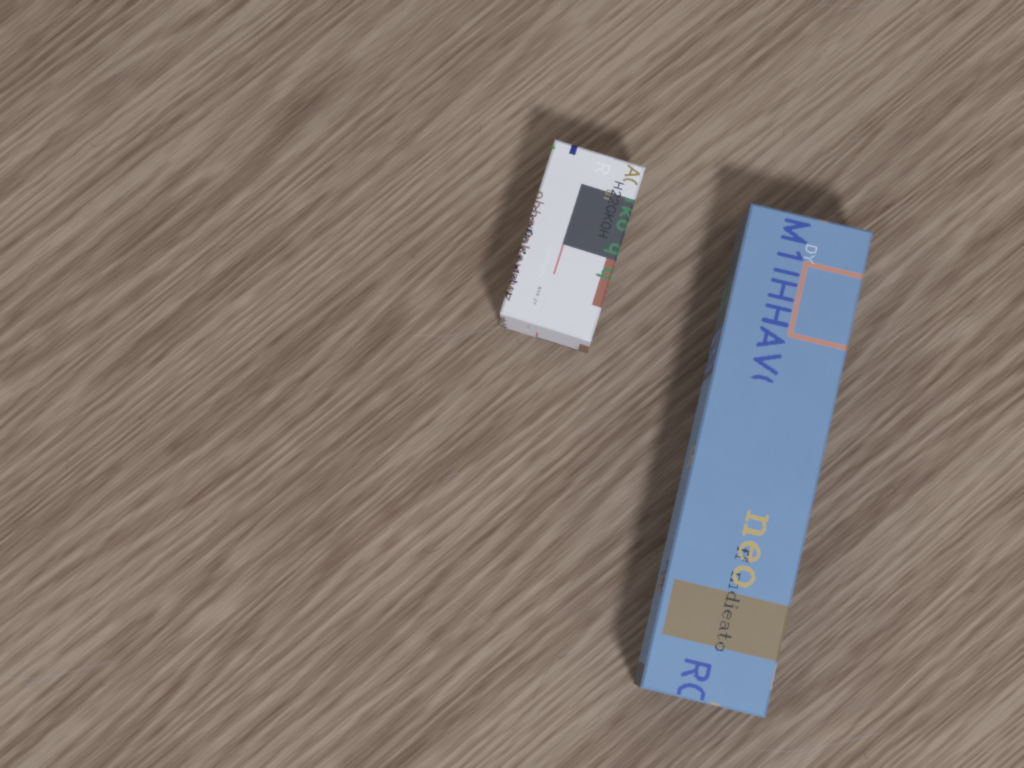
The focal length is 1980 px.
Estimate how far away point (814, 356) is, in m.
0.692
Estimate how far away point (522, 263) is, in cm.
70.0
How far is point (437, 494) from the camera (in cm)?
72.5
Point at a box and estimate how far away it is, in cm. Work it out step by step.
Pixel: (753, 460)
Opposite edges: (699, 701), (810, 217)
Size in pixels = √((810 − 699)² + (701 − 217)²) = 497 px
Actual size ≈ 17.4 cm
Distance from the camera = focal length × actual size ÷ size in pixels = 1980 × 17.4 ÷ 497 = 69.3 cm
